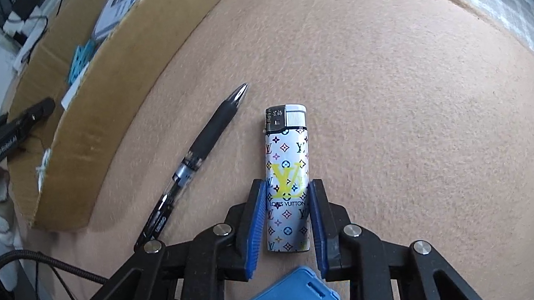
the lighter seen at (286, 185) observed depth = 0.112 m
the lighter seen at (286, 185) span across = 0.022 m
